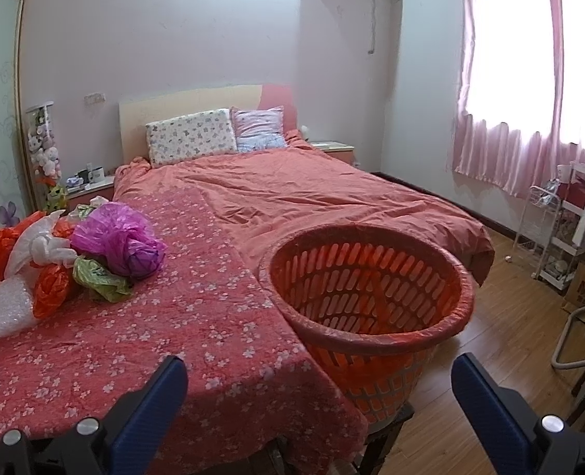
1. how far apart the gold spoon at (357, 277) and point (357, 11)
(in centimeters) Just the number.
not visible
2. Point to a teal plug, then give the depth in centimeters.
teal plug not found
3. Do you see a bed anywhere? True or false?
true
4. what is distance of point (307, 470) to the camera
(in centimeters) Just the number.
33
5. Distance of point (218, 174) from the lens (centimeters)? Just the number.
188
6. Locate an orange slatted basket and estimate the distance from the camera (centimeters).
(370, 290), 54 cm
